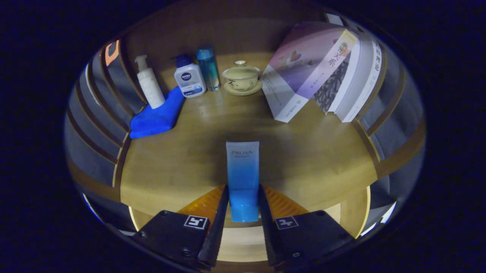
**Question:** Which is closer to where the photo was taken from, the slim blue bottle located at [208, 68] or the blue-and-white cosmetic tube?
**Answer:** the blue-and-white cosmetic tube

**Question:** If I'm looking through this camera, how far away is the saucer?
**Answer:** Estimated at 0.233 meters.

**Question:** Let me know whether the blue-and-white cosmetic tube exceeds 0.066 meters in width. True or false?
**Answer:** False.

